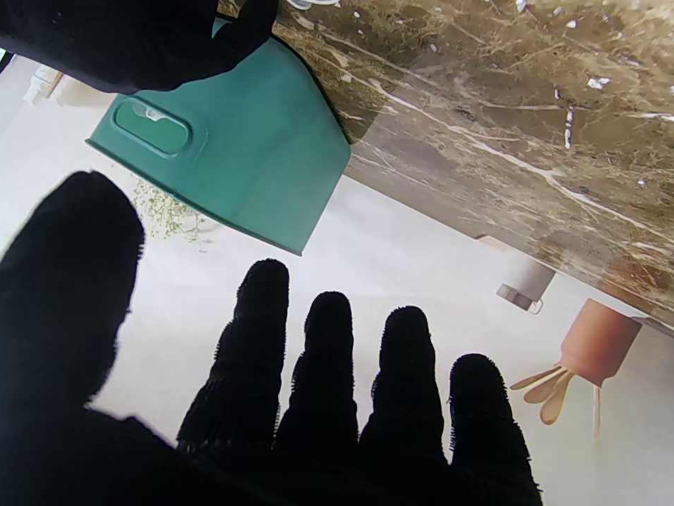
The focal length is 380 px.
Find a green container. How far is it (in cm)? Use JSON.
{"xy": [233, 139], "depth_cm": 29.2}
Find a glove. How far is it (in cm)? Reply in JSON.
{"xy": [130, 44], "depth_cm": 18.4}
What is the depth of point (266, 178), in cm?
32.9
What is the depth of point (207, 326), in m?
0.698
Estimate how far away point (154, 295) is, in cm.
74.7
